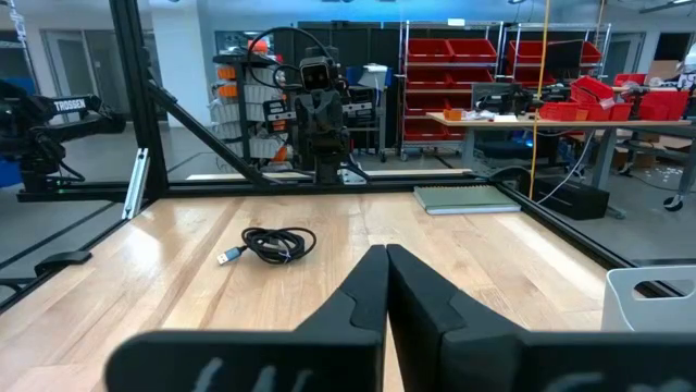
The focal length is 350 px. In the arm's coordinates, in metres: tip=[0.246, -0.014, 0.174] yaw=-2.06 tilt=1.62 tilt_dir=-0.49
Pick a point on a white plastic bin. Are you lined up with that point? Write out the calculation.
White plastic bin: at (642, 315)
Where the gripper would land if lowered vertically: below the picture
Gap right in the picture ≈ 0.245 m
Gap up in the picture ≈ 0.162 m
Picture right, in the arm's axes = (cos(yaw), sin(yaw)) = (cos(-2.06), sin(-2.06)) = (-0.470, -0.883)
Picture up, in the arm's axes = (-sin(yaw), cos(yaw)) = (0.883, -0.470)
Move = gap right · picture right + gap up · picture up = 0.245 · (-0.470, -0.883) + 0.162 · (0.883, -0.470) = (0.028, -0.292) m
New position = tip + move = (0.246, -0.014) + (0.028, -0.292) = (0.274, -0.306) m
Distance to move = √(0.028² + (-0.292)²) = 0.293 m
Lined up (within 0.02 m)? 0.293 ≥ 0.02, so no
